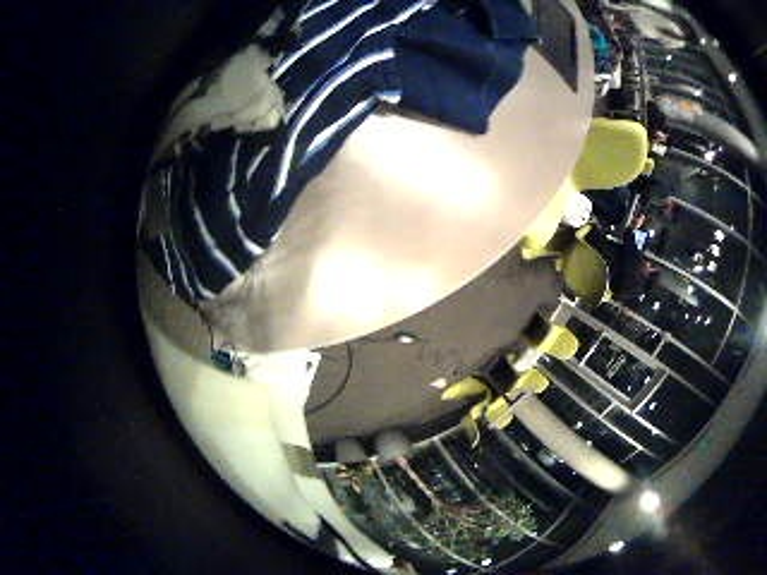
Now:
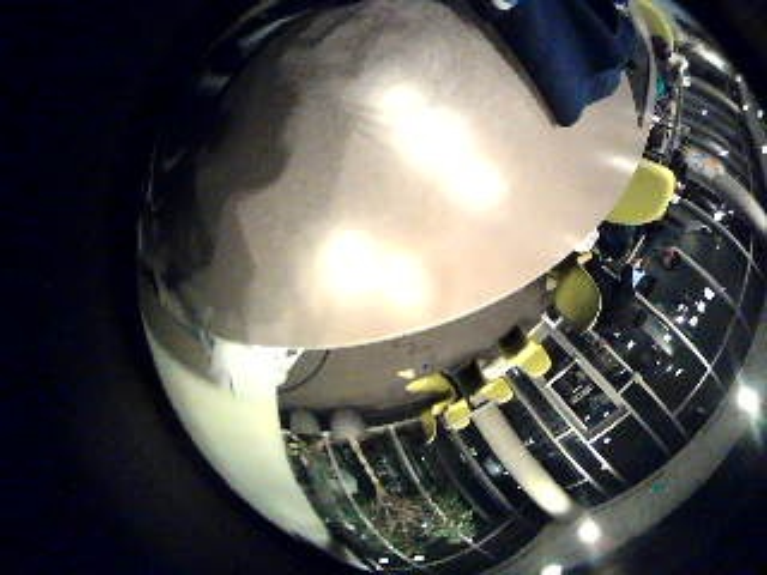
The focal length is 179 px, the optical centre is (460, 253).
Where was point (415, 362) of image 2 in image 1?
[444, 370]
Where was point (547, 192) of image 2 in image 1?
[467, 188]
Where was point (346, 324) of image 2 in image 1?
[339, 320]
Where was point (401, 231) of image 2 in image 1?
[354, 247]
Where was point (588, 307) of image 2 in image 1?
[597, 279]
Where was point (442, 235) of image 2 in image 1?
[384, 244]
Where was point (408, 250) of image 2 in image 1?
[363, 258]
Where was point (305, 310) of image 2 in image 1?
[309, 312]
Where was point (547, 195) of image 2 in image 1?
[468, 190]
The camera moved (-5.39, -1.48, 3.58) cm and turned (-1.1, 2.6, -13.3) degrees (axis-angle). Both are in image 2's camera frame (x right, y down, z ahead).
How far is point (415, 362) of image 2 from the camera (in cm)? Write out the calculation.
Match in image 1: (444, 370)
Lens distortion: too large to triangulate
Estimated depth ≈ 174.5 cm
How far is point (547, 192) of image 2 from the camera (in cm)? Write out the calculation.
Match in image 1: (467, 188)
Lens distortion: too large to triangulate
Estimated depth ≈ 12.6 cm
